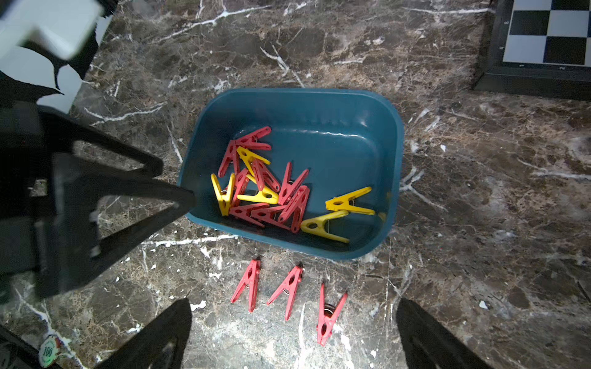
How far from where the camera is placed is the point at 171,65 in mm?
418

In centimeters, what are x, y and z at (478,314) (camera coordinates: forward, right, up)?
(20.1, 18.1, -11.3)

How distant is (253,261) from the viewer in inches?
10.28

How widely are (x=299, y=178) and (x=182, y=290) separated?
21.9 cm

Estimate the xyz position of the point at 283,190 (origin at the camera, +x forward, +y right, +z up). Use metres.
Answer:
(0.271, -0.011, -0.001)

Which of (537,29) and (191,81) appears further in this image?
(191,81)

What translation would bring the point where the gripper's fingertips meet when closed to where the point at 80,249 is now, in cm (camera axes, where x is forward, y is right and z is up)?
(1.0, -10.8, 2.2)

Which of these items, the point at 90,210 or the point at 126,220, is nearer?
the point at 90,210

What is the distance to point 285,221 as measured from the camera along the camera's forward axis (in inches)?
10.56

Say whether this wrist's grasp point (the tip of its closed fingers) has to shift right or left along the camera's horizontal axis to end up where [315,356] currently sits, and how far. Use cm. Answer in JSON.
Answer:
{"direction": "right", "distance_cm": 2.5}

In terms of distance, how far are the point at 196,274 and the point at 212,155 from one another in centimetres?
15.8

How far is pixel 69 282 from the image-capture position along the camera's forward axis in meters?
0.104

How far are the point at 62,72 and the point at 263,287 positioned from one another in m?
0.697

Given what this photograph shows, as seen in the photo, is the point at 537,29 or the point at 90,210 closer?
the point at 90,210

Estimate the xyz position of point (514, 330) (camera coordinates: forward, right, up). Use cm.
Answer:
(19.1, 20.6, -12.1)

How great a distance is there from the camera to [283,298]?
0.252 meters

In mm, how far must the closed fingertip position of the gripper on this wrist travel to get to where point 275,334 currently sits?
185

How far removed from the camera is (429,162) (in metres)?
0.246

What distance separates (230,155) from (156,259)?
0.185 meters

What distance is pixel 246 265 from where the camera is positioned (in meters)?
0.274

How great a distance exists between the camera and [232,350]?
25.2 centimetres

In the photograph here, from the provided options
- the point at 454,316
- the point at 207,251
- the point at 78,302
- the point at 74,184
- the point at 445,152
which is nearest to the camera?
the point at 74,184

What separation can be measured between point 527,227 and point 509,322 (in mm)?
88

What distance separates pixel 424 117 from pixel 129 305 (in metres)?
0.477

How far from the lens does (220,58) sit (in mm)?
386

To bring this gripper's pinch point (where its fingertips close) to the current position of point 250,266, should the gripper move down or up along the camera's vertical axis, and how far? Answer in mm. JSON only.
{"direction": "down", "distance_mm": 39}

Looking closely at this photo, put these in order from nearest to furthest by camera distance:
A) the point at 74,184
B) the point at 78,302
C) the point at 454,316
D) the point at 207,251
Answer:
the point at 74,184 → the point at 454,316 → the point at 207,251 → the point at 78,302
